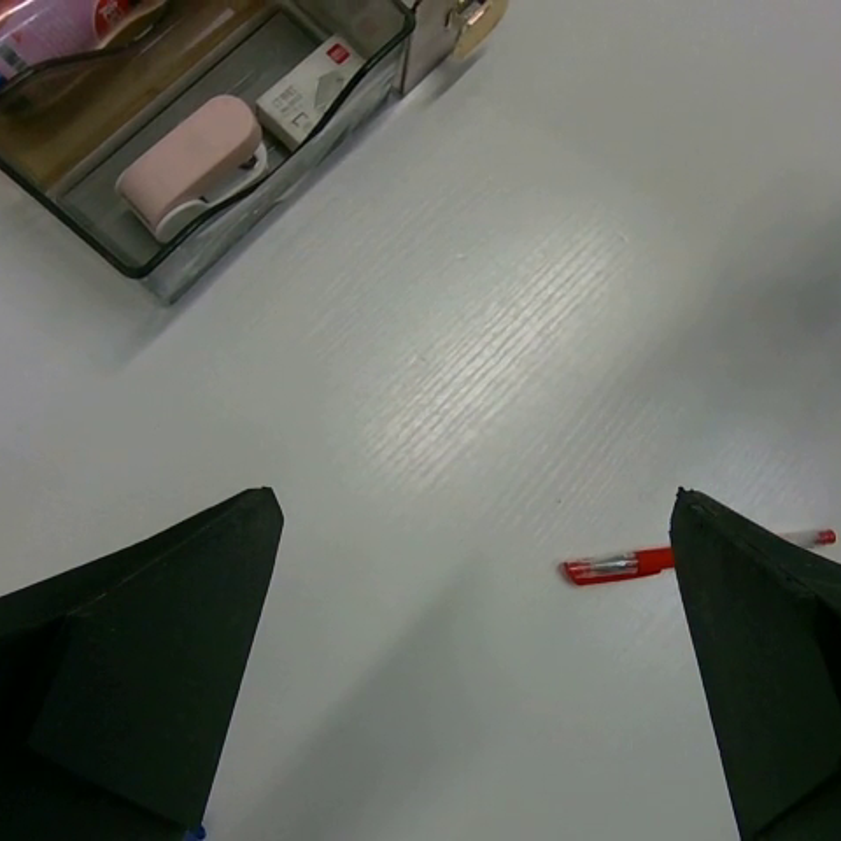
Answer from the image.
Question: How far do I need to slide sideways to line up with the small white box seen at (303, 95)?
Answer: About 0.082 metres left.

Question: Looking down from my wrist, is the organiser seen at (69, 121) off to my left?
Answer: yep

Question: Moving forward 0.14 metres along where it's aimed, does the hand stay short of the small white box?
Answer: yep

Question: Can you see if the red pen is left of the fingertips?
Answer: nope

Question: How far forward until the jaws are level with the organiser?
Answer: Around 0.218 metres forward.

